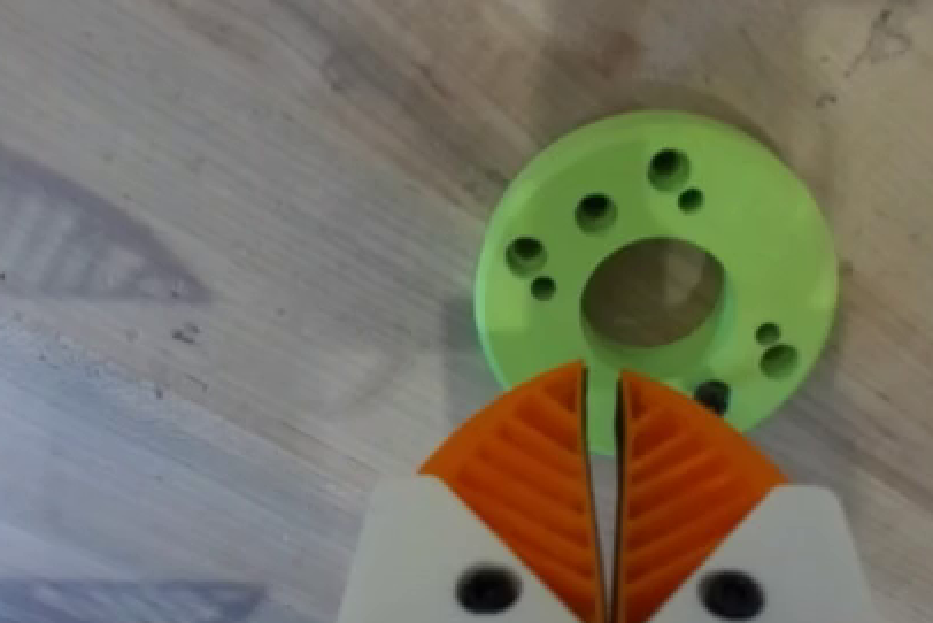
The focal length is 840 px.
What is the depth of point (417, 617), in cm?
12.8
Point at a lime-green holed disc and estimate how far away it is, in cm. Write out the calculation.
Position in the image: (646, 175)
Edges: (476, 306), (832, 246)
Span in pixels = √((832 − 476)² + (306 − 246)²) = 361 px
True span ≈ 8.6 cm
Depth = focal length × true span / span in pixels = 840 × 8.6 / 361 = 20.0 cm
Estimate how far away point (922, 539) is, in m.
0.268
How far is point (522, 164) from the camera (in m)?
0.206
